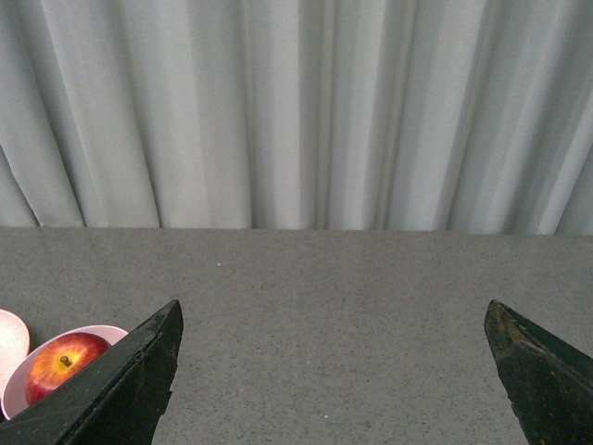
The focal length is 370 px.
Distance (the spot at (410, 146), the spot at (158, 336)) (m): 0.64
line length the spot at (373, 54) to the spot at (480, 267) (m): 0.38
more distant of the spot at (62, 413) / the spot at (578, 111): spot at (578, 111)
the spot at (387, 328) observed depth (m): 0.48
